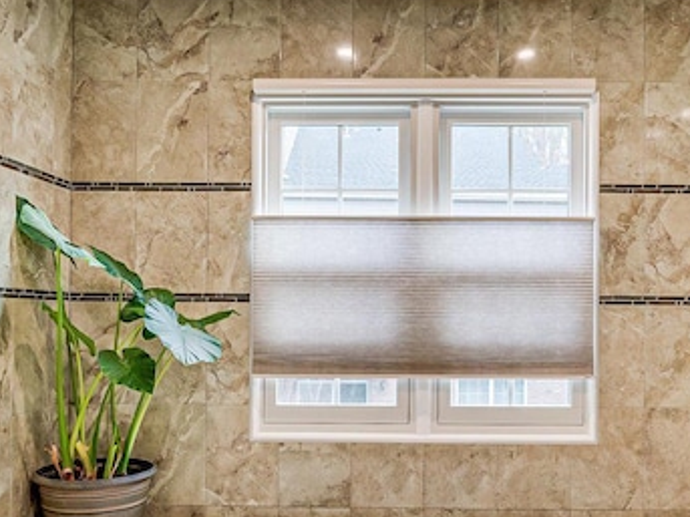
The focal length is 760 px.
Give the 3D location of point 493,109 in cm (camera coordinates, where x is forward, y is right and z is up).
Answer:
(275, 54, 54)

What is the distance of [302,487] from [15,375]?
989mm

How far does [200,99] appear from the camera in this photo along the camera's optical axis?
2.80 metres

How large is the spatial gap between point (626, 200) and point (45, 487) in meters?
2.12

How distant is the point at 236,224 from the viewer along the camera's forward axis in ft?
9.01

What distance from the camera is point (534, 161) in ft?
9.03

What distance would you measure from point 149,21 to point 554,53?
1.43 m

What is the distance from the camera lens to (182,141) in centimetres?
280

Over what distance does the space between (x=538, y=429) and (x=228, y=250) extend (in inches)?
50.1

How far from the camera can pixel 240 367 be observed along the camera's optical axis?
2.71m

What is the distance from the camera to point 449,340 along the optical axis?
2.60 metres

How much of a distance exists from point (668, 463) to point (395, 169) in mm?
1424

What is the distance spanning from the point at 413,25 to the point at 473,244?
2.61 feet

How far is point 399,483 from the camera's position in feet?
8.57

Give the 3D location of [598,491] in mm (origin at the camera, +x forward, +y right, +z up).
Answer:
(2523, 879, -810)

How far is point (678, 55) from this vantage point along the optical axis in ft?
8.51

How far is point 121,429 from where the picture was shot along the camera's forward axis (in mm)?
2761

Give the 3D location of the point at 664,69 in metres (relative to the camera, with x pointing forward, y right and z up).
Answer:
(2.60, 1.12, 0.66)
